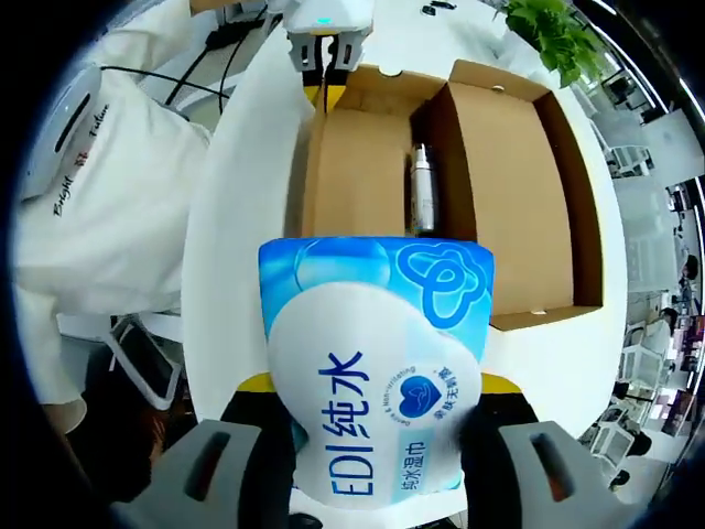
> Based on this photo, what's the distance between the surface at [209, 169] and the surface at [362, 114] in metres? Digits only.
0.23
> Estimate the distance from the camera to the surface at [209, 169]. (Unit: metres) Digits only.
0.24
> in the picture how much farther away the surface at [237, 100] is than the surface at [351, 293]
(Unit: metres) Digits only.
0.19
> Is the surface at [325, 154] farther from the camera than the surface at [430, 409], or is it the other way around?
surface at [325, 154]
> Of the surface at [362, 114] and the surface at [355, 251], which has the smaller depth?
surface at [355, 251]
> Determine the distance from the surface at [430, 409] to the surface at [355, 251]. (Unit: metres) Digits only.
0.06
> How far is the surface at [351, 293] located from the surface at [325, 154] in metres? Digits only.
0.26
